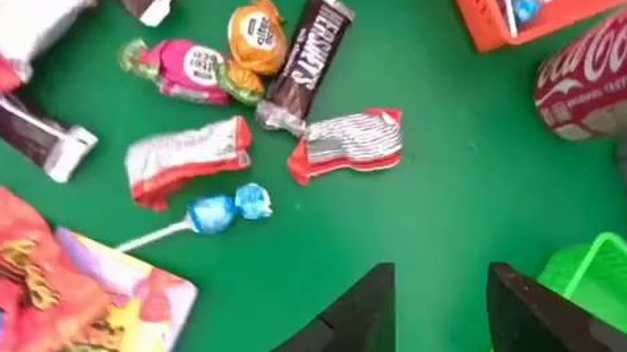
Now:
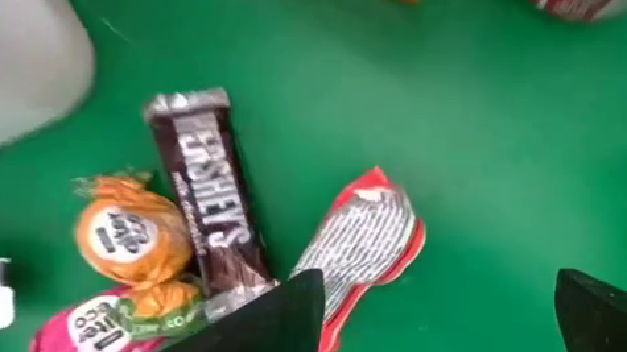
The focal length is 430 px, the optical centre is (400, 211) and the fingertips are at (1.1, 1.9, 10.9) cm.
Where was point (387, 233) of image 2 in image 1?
[382, 142]
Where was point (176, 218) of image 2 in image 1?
[283, 48]
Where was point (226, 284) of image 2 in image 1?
[280, 100]
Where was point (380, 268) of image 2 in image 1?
[364, 156]
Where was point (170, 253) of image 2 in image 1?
[271, 61]
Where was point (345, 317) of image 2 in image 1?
[323, 170]
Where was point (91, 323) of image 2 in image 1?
[201, 59]
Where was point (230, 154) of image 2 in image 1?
[334, 43]
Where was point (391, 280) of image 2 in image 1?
[363, 170]
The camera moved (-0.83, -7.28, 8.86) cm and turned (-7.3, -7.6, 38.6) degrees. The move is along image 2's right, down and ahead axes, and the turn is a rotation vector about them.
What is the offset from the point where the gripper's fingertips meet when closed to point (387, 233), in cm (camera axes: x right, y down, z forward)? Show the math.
Same point in image 1: (382, 142)
Lens distortion: small
With the camera's turn undone = (382, 142) rotated by (7.3, 7.6, -38.6) degrees = (377, 97)
Disparity in y = 97 - 233 = -136 px
Pixels from centre = 97 - 211 = -114 px
Depth = (focal length × move down - pixels from centre × move ahead) / disparity = (430 × (-7.28) - (-114) × 8.86) / (-136) = (-3130.4 - (-1010.04)) / (-136) = -2120.36 / (-136) = 15.6 cm
Right of the camera = (x - centre x) × depth / focal length = (387 - 400) × 15.6 / 430 = -0.5 cm
Down from the camera = (y - centre y) × depth / focal length = (233 - 211) × 15.6 / 430 = 0.8 cm
Offset = (right, down, depth) - fingertips = (-0.5, 0.8, 15.6) - (1.1, 1.9, 10.9) = (-1.6, -1.1, 4.7) cm
Is that point where the fingertips would close? no
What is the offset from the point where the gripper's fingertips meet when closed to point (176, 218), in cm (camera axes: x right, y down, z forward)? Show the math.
Same point in image 1: (283, 48)
Lens distortion: small
With the camera's turn undone = (283, 48) rotated by (7.3, 7.6, -38.6) degrees = (242, 88)
Disparity in y = 88 - 218 = -130 px
Pixels from centre = 88 - 211 = -123 px
Depth = (focal length × move down - pixels from centre × move ahead) / disparity = (430 × (-7.28) - (-123) × 8.86) / (-130) = (-3130.4 - (-1089.78)) / (-130) = -2040.62 / (-130) = 15.7 cm
Right of the camera = (x - centre x) × depth / focal length = (176 - 400) × 15.7 / 430 = -8.2 cm
Down from the camera = (y - centre y) × depth / focal length = (218 - 211) × 15.7 / 430 = 0.3 cm
Offset = (right, down, depth) - fingertips = (-8.2, 0.3, 15.7) - (1.1, 1.9, 10.9) = (-9.3, -1.6, 4.8) cm
Is that point where the fingertips would close? no
